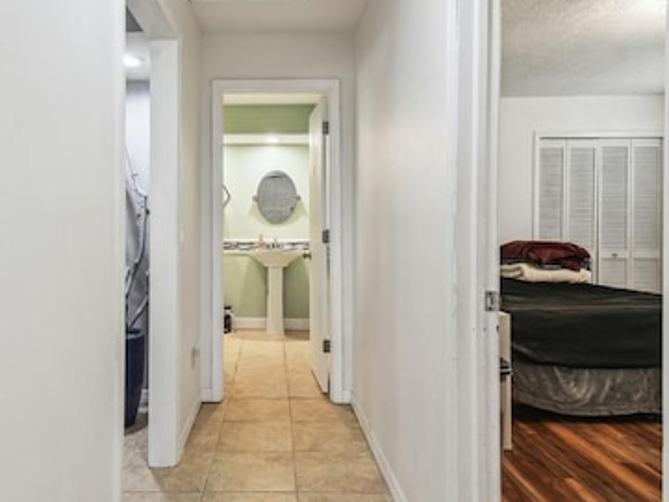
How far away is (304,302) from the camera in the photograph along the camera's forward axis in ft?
19.5

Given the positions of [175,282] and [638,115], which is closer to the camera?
[175,282]

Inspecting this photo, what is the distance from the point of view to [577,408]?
3386 millimetres

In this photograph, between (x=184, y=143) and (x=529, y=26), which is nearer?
(x=184, y=143)

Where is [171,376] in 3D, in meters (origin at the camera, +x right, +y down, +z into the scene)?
(-0.81, 0.62, 2.50)

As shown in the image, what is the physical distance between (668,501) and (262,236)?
5345 mm

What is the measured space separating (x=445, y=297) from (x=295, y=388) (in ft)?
7.82

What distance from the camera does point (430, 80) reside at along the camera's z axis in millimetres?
1783

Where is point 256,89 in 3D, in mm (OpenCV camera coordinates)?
(-524, -1055, 3346)

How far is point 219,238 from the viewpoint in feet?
10.9

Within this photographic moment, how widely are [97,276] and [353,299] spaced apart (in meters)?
2.22

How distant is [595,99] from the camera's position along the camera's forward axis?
5850mm

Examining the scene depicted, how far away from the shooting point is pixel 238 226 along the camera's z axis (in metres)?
5.95

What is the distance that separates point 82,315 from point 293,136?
4.78m

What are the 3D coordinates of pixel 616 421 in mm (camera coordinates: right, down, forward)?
(1647, 1011, 3422)

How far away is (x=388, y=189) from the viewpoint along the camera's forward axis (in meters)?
2.46

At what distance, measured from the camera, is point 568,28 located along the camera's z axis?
13.0 ft

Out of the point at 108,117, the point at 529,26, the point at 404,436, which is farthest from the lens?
the point at 529,26

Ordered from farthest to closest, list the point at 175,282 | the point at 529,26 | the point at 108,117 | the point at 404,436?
the point at 529,26
the point at 175,282
the point at 404,436
the point at 108,117

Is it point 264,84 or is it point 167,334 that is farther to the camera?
point 264,84

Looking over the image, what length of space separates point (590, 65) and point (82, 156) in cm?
476

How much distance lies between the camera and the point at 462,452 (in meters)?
1.57

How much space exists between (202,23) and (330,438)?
257cm
